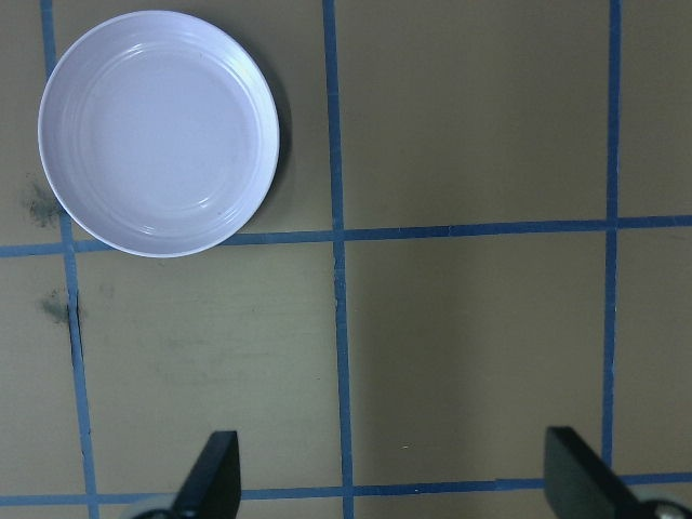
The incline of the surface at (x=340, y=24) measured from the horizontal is 0°.
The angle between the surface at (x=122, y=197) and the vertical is 80°.
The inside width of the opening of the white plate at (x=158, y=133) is 188 millimetres.
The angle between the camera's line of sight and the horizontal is 84°.
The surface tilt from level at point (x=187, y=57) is 12°.
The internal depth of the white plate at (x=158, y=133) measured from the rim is 21 millimetres.
